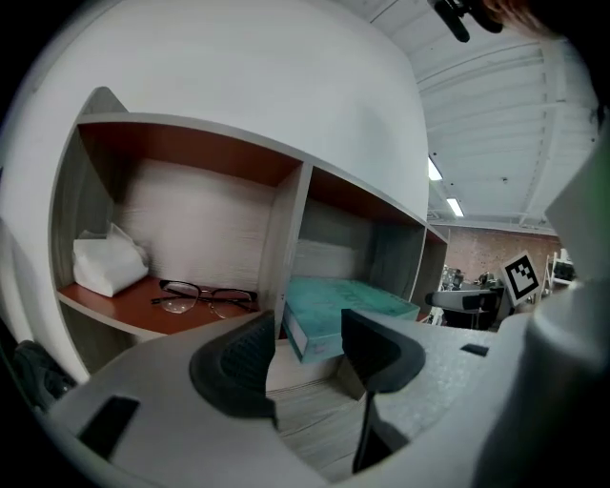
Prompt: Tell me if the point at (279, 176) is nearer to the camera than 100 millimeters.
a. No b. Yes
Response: a. No

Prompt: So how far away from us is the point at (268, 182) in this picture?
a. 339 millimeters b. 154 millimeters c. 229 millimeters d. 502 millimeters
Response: c. 229 millimeters

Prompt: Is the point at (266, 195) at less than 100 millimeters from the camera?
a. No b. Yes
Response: a. No

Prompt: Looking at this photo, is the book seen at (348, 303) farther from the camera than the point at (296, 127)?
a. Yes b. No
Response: b. No

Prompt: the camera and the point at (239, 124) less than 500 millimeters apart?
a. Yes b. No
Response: a. Yes

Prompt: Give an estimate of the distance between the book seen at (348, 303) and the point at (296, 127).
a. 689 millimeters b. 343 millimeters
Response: b. 343 millimeters

